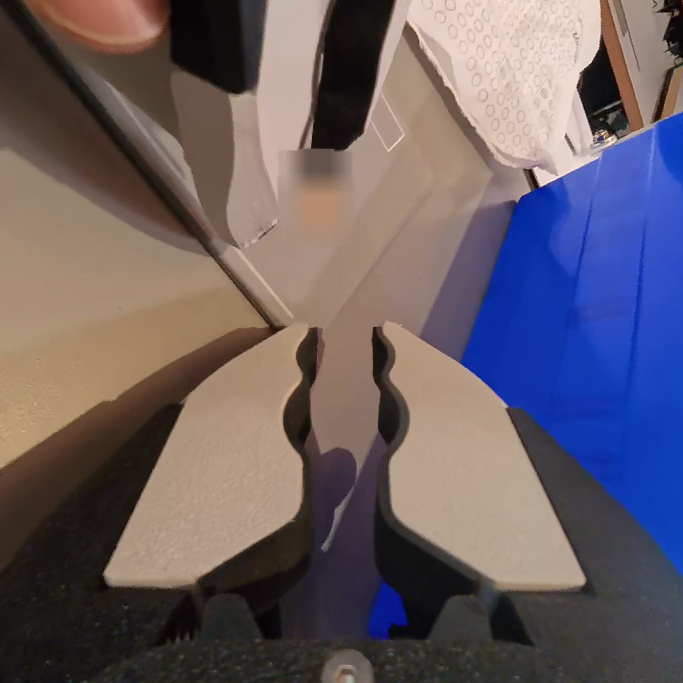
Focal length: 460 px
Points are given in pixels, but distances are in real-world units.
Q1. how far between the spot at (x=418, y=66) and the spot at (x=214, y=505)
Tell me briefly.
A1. I'd say 23.8 cm.

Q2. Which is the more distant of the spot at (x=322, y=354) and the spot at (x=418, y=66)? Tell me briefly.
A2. The spot at (x=418, y=66) sits farther back.

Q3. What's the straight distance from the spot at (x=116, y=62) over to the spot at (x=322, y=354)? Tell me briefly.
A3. They're about 9.8 cm apart.

